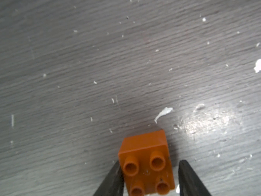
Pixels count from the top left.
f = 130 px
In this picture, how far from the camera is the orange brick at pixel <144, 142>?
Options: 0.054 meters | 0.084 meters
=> 0.084 meters
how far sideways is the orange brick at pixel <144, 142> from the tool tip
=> 0.003 meters left
